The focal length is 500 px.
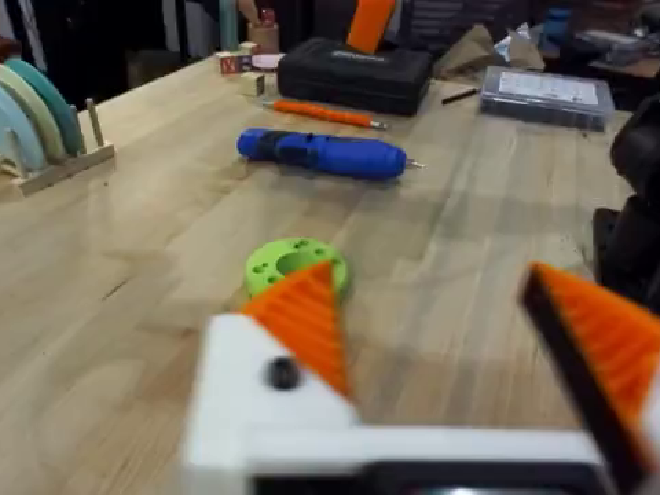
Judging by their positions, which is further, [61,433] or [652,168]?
[652,168]

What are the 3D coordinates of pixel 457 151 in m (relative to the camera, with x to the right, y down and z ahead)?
(0.173, -0.130, 0.690)

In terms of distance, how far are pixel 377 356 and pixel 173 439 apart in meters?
0.155

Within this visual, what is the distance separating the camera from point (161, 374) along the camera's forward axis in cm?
35.0

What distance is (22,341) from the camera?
1.201 ft

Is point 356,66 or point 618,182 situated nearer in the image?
point 618,182

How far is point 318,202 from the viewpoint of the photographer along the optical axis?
1.827 ft

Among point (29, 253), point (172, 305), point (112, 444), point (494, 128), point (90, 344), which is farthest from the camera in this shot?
point (494, 128)

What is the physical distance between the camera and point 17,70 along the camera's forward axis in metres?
0.516

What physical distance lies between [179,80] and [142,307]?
580 mm

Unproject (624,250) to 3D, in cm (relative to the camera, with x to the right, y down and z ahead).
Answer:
(25.7, 0.3, 44.5)

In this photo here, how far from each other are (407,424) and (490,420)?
57 millimetres

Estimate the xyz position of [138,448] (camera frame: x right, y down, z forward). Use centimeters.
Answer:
(-11.8, 12.4, 30.4)

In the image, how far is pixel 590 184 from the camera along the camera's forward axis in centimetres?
63.3

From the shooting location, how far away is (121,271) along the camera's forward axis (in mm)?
440

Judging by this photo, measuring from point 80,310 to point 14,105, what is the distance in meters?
0.240

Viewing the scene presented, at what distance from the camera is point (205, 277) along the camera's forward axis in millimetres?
440

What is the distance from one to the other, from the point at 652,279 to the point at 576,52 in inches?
44.74

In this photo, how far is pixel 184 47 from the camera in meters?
2.257

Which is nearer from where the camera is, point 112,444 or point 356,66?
point 112,444

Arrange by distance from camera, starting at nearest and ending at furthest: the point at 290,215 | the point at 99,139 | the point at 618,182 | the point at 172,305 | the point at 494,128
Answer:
the point at 172,305, the point at 290,215, the point at 99,139, the point at 618,182, the point at 494,128

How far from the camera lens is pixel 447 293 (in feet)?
1.463

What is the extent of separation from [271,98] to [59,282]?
1.638ft
